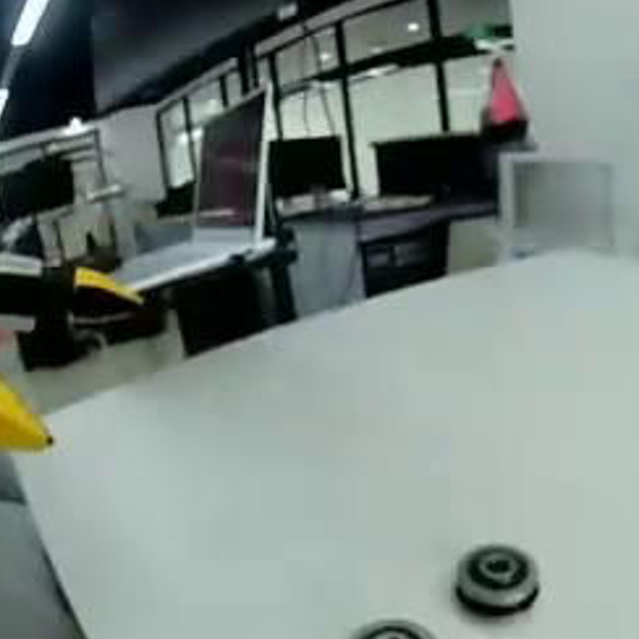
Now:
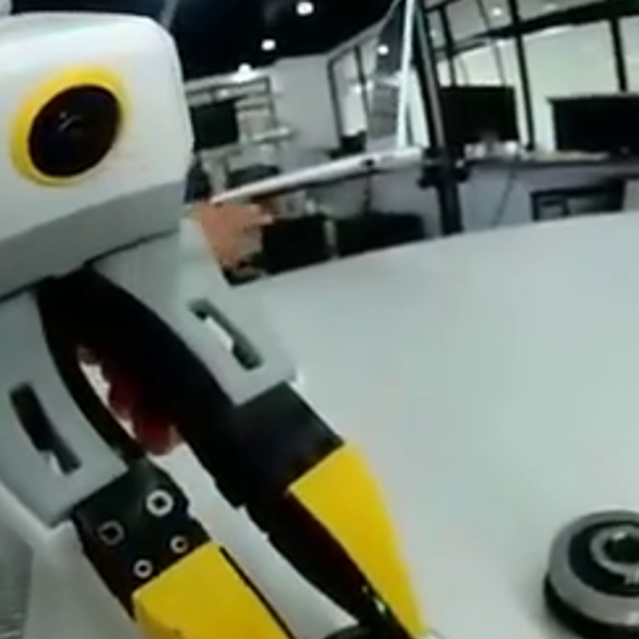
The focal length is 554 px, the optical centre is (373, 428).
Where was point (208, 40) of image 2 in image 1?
[44, 95]
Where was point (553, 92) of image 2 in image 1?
[377, 136]
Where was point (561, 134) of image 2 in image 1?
[385, 178]
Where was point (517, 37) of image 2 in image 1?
[342, 80]
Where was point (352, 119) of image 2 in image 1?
[178, 169]
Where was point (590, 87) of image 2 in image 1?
[413, 129]
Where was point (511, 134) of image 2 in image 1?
[337, 182]
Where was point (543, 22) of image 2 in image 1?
[369, 63]
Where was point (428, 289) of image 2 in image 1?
[305, 377]
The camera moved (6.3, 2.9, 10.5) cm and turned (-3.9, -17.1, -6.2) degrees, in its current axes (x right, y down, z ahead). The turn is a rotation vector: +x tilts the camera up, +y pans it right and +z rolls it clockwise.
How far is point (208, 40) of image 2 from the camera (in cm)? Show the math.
Same point in image 1: (44, 95)
Lens distortion: too large to triangulate
Depth by eye: about 362.1 cm
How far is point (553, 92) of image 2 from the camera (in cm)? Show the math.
Same point in image 1: (377, 136)
Lens distortion: too large to triangulate
Depth by eye: about 312.0 cm
